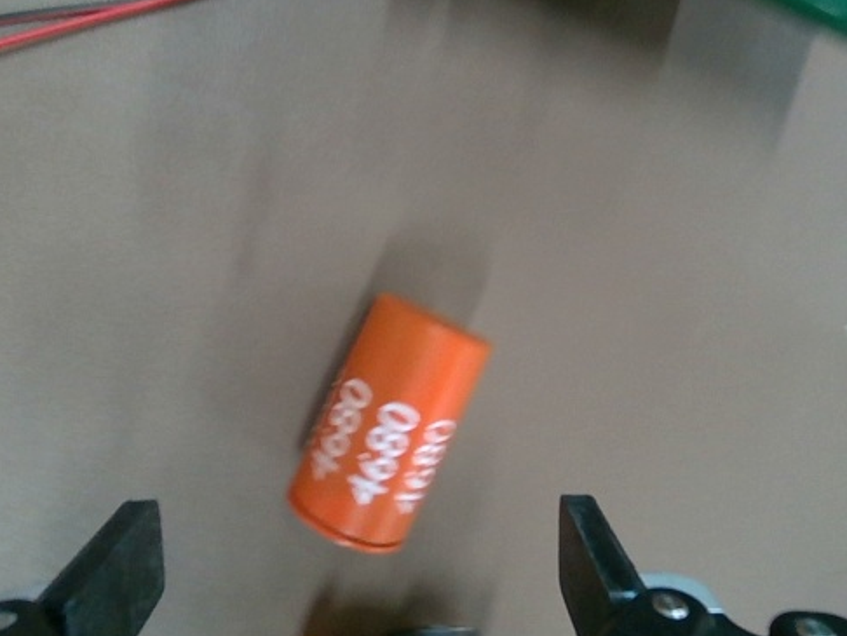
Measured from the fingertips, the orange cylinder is 6.4 centimeters away.
